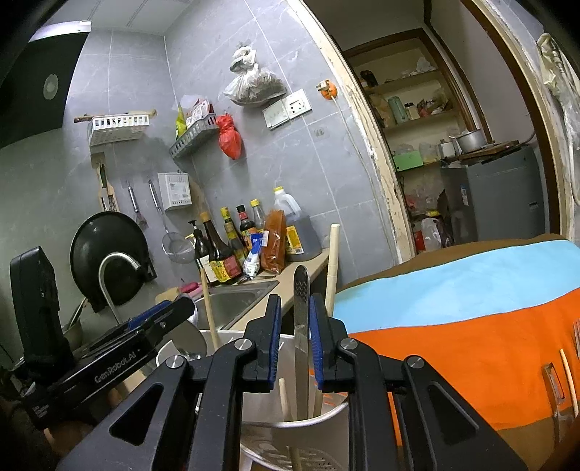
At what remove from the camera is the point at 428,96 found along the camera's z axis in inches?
52.51

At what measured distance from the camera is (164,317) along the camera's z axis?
14.0cm

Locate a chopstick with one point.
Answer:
(566, 366)

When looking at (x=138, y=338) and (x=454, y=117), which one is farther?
(x=454, y=117)

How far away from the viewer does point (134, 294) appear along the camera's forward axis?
62.8cm

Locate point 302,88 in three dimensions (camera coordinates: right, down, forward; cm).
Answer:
(3.6, -51.9, 60.7)

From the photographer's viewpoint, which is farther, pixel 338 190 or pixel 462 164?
pixel 462 164

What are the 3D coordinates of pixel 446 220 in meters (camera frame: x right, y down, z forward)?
(1.113, -0.175, 1.317)

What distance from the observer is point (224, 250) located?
748 millimetres

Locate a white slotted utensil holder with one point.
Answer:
[319,413]

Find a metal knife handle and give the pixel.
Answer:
(301, 326)

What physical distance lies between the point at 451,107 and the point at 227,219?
193.9 cm

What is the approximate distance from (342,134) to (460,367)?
0.66 m

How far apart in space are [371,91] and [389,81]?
0.21m

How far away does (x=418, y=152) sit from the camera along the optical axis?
4.670 ft

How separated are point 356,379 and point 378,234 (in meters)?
0.67

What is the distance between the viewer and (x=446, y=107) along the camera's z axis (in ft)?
4.12

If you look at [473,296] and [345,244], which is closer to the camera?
[473,296]

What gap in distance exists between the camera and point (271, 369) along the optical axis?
70 millimetres

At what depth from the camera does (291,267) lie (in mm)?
698
